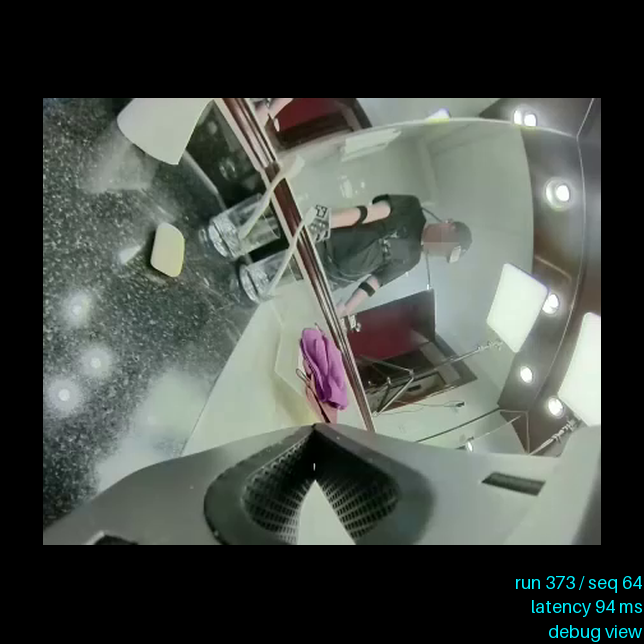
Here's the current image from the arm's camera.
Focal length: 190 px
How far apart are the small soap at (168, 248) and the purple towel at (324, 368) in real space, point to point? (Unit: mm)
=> Roughly 308 mm.
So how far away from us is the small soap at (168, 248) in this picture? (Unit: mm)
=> Roughly 151 mm.
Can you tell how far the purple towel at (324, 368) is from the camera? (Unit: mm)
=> Roughly 362 mm.
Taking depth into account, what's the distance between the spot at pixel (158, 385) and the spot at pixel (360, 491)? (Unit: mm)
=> Roughly 154 mm.
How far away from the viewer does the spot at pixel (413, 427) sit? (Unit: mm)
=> Roughly 1390 mm.
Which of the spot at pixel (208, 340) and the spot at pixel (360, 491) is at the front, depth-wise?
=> The spot at pixel (360, 491).
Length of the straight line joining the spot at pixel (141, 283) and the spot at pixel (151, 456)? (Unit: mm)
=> Roughly 138 mm.
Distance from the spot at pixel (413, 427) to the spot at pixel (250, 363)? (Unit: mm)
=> Roughly 1640 mm.
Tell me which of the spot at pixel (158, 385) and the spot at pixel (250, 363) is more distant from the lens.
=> The spot at pixel (250, 363).
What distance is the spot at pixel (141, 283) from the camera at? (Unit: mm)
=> Roughly 127 mm.
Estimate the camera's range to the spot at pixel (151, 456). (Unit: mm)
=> Roughly 87 mm.
